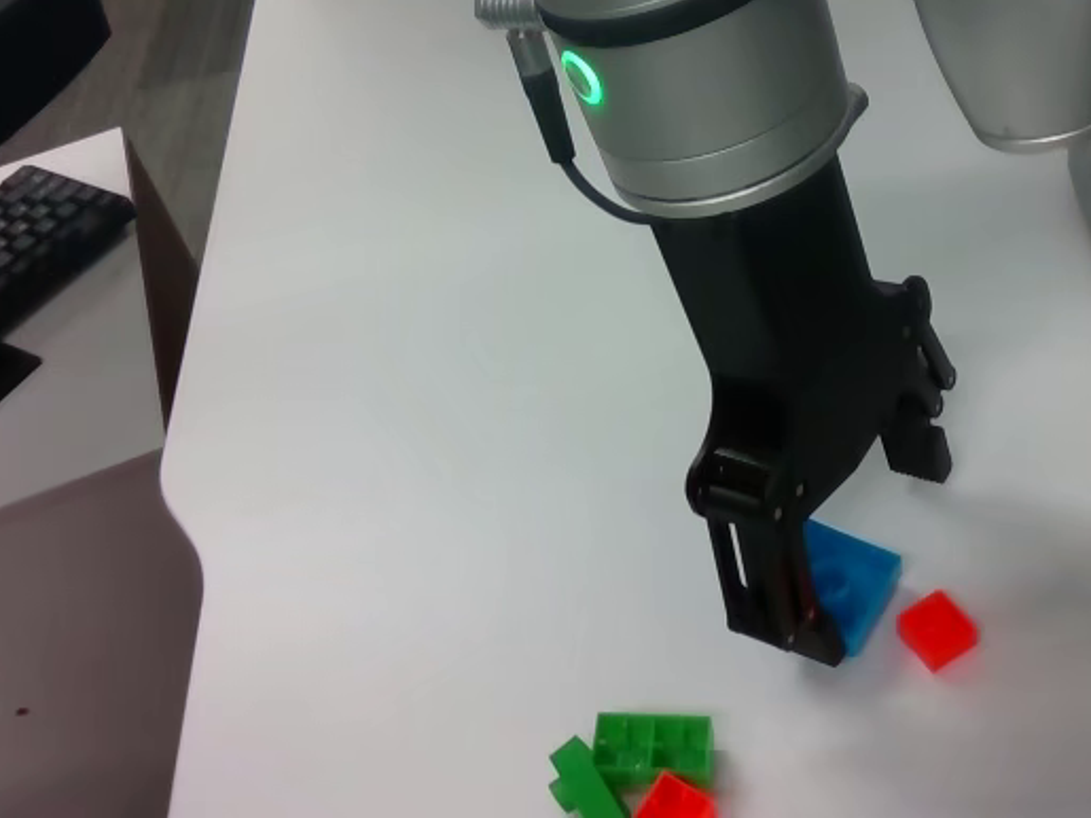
The camera is separated from the blue square block at (856, 573) by 37 centimetres.
Of the two, the small red block at (937, 628) and the keyboard at (39, 229), the farther is the keyboard.
